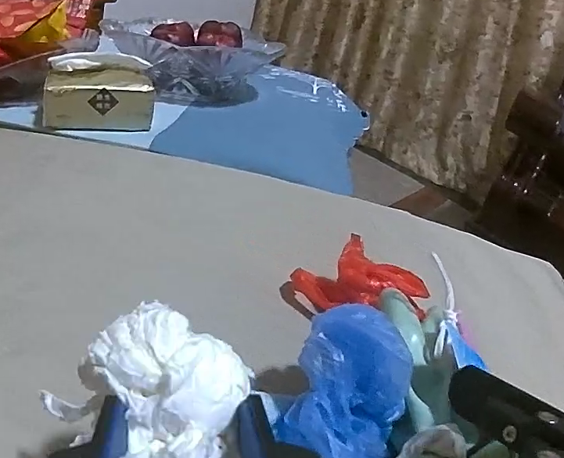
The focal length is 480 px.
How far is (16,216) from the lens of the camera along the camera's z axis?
0.321 metres

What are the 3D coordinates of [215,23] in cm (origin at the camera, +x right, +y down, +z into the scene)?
(-8.9, -32.1, 69.3)

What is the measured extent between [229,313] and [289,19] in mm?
2356

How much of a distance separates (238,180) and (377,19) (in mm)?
1966

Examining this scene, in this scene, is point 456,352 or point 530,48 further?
point 530,48

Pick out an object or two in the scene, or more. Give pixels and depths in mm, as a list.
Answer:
- crumpled white tissue wad (172, 408): 114 mm

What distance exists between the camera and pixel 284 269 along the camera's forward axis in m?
0.345

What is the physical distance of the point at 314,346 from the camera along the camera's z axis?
0.612ft

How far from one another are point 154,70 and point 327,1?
1.896 metres

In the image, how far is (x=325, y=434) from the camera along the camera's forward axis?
166 mm

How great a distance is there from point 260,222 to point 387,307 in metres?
0.166

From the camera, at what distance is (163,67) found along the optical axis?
59.6cm

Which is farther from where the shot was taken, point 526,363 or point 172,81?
point 172,81

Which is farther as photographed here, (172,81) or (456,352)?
(172,81)

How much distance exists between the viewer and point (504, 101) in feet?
6.232

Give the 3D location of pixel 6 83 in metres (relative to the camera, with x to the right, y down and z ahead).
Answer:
(-0.311, -0.184, 0.482)

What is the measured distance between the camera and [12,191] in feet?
1.143

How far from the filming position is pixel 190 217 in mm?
375
